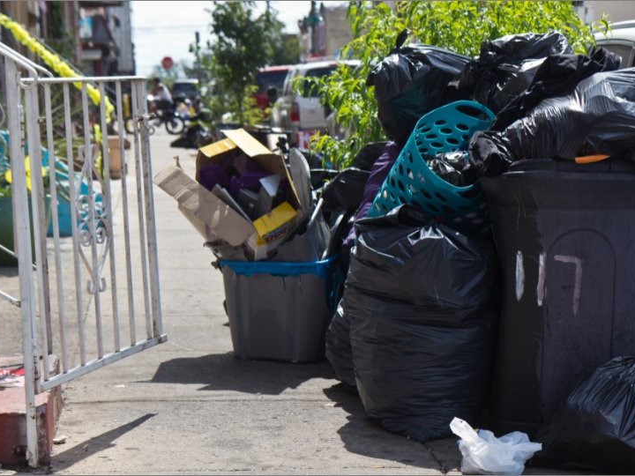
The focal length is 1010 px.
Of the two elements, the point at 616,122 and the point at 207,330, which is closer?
the point at 616,122

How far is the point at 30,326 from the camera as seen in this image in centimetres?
370

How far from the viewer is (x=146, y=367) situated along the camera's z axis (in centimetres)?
544

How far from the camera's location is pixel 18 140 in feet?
12.0

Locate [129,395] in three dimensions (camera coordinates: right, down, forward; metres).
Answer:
(-0.91, 0.76, 4.86)

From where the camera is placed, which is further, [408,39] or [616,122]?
[408,39]

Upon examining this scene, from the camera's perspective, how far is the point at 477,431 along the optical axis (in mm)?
3816

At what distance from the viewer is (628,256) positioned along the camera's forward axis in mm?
3809

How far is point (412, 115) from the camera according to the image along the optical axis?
498 cm

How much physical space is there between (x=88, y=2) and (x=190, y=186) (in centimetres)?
3472

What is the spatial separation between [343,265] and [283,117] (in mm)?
13797

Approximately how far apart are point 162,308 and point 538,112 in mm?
3830

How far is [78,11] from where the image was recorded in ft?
107

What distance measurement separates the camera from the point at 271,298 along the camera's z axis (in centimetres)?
529

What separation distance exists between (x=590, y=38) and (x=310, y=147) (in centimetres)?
184

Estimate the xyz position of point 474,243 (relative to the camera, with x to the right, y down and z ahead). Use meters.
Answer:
(0.63, 0.02, 4.02)

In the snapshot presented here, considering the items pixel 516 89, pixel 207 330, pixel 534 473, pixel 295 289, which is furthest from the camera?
pixel 207 330

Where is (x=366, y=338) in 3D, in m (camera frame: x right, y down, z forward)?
(0.20, 0.42, 4.16)

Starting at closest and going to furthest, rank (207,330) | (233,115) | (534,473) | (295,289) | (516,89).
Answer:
(534,473), (516,89), (295,289), (207,330), (233,115)

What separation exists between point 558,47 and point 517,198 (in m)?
1.26

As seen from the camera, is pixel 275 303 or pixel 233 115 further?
pixel 233 115

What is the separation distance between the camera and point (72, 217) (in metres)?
4.02

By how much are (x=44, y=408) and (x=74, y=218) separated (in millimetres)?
752
